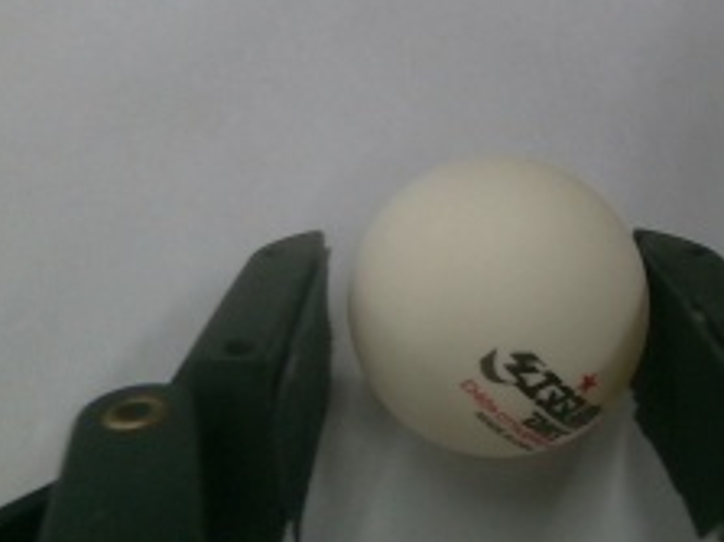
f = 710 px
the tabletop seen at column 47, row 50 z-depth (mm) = 143
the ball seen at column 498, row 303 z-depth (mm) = 67
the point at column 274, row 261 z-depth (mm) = 91
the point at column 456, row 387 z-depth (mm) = 69
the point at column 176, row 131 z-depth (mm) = 134
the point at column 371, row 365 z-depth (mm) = 76
